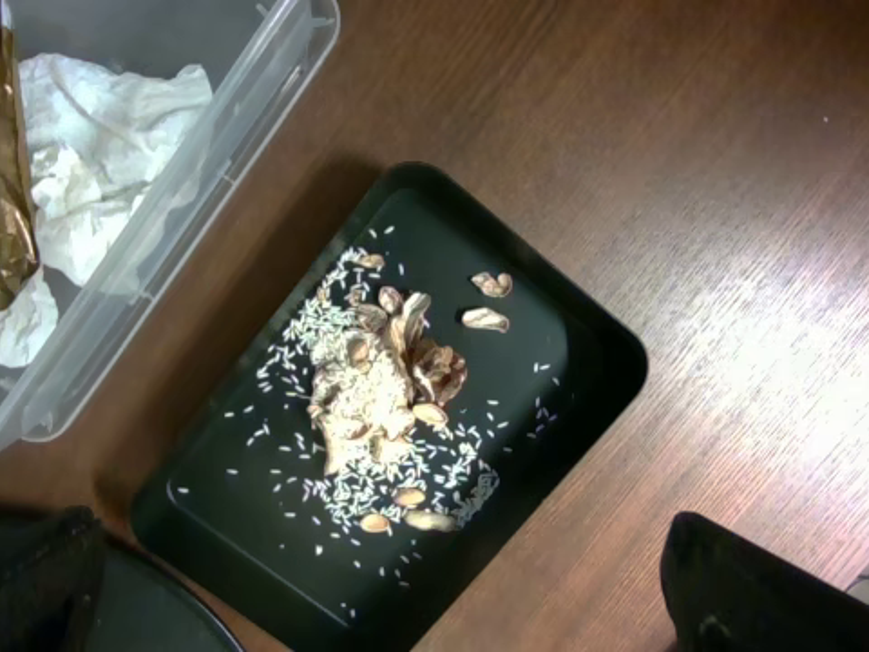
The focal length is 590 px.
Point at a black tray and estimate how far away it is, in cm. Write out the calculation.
Location: (212, 526)
Edges: (245, 614), (535, 252)
Apparent size = sqrt((535 - 245)^2 + (614 - 252)^2) = 464 px
Actual size ≈ 27.8 cm
Distance from the camera = focal length * actual size / apparent size = 590 * 27.8 / 464 = 35.3 cm
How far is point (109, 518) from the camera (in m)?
0.38
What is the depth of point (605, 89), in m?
0.34
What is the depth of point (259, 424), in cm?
36.8
